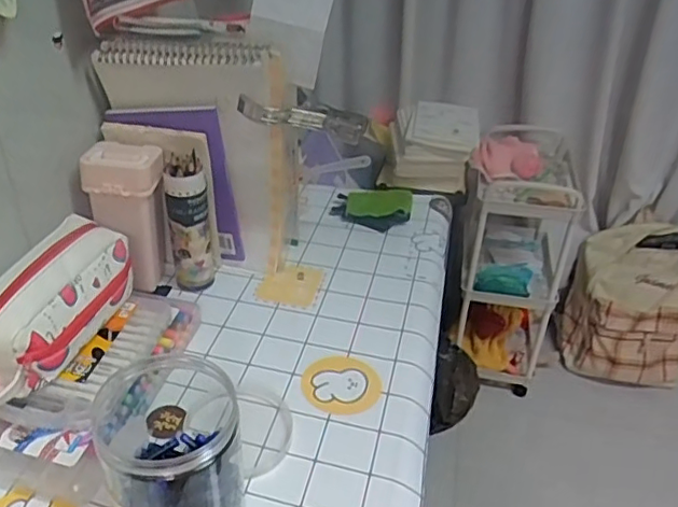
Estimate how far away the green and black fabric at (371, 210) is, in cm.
88.7
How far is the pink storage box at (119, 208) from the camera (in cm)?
73.1
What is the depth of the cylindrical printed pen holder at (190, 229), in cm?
73.0
